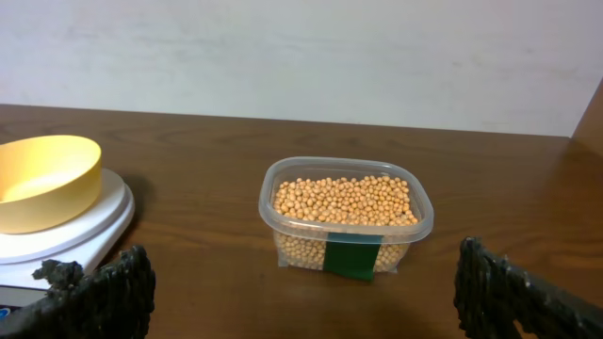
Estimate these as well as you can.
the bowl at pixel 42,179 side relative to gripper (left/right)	Left
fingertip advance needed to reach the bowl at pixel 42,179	21.9 cm
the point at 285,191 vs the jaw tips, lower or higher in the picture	Higher
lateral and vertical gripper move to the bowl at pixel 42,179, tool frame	27.8 cm left; 7.6 cm down
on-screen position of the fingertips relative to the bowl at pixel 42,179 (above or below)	Below
